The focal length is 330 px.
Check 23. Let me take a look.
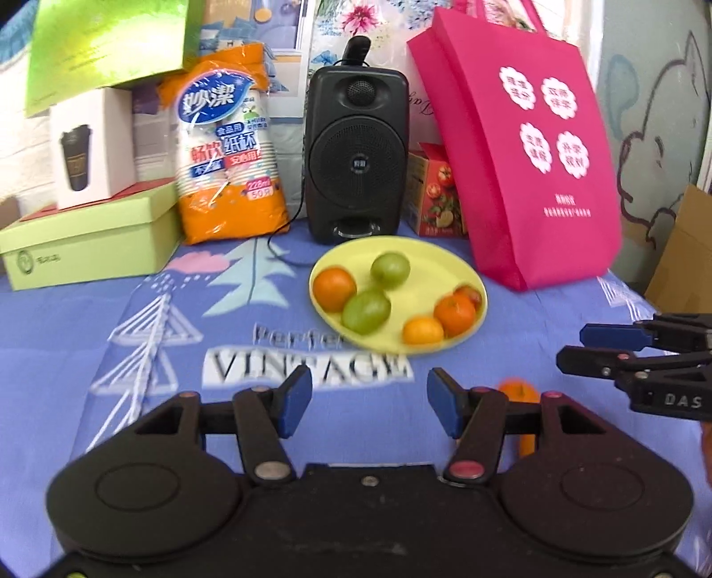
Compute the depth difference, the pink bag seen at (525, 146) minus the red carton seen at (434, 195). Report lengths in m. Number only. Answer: -0.07
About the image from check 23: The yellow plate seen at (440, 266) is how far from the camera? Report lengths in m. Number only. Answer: 0.39
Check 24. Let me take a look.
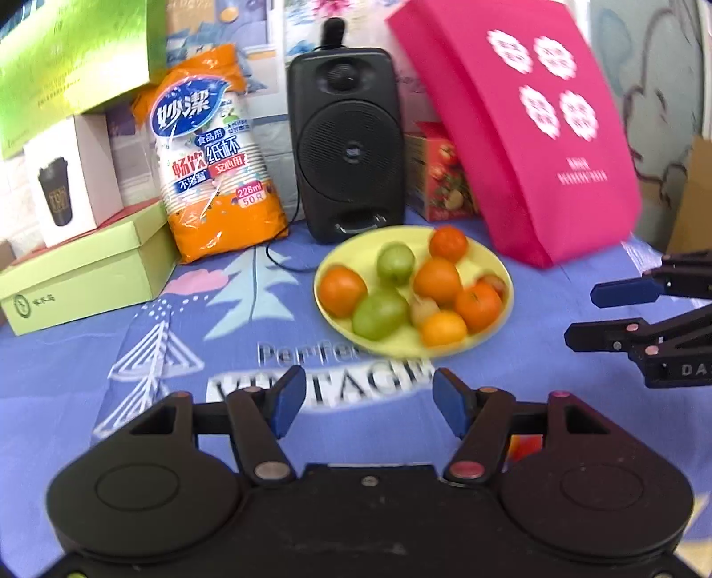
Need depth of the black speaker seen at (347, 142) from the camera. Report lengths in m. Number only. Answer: 0.33
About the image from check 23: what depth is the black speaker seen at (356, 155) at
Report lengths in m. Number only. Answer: 0.37
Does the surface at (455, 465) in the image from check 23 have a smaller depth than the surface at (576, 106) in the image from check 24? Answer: yes
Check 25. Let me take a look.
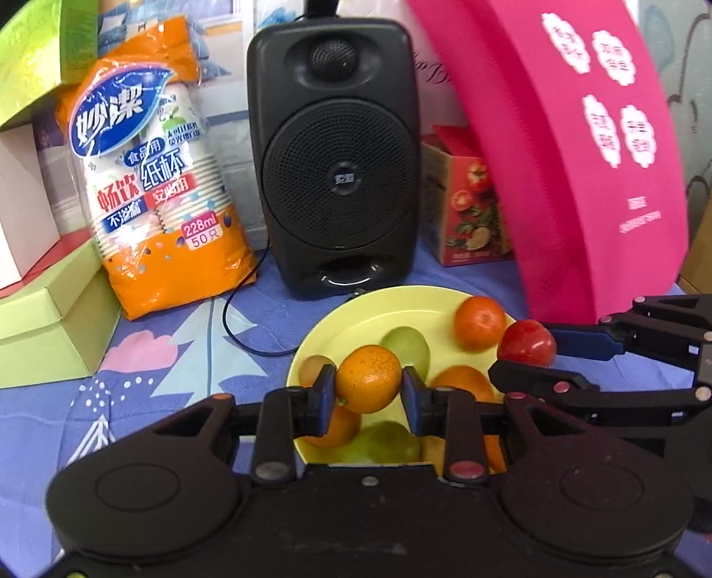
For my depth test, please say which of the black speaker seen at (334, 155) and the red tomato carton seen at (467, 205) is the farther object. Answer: red tomato carton
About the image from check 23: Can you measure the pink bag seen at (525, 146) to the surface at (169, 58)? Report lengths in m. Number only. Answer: 0.46
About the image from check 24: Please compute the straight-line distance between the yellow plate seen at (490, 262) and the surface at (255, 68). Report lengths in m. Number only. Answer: 0.39
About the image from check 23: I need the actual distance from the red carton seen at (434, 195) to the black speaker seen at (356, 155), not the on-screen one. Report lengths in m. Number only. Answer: 0.13
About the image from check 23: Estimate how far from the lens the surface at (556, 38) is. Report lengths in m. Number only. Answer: 0.42
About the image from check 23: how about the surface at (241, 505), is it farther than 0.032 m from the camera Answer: yes
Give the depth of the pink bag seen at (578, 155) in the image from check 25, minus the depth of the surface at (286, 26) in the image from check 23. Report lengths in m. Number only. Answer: -0.16
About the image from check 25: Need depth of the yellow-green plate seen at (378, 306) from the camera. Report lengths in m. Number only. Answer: 0.26
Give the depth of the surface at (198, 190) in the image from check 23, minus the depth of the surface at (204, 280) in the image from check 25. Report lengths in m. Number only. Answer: 0.09
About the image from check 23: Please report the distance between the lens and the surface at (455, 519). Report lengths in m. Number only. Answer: 0.05
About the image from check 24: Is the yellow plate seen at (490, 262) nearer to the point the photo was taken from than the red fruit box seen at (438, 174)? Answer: yes
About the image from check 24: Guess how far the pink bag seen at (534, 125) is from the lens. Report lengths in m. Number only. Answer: 0.32
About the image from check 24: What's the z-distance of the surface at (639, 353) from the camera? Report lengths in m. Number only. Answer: 0.11
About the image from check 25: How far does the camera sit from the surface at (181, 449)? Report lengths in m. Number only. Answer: 0.06
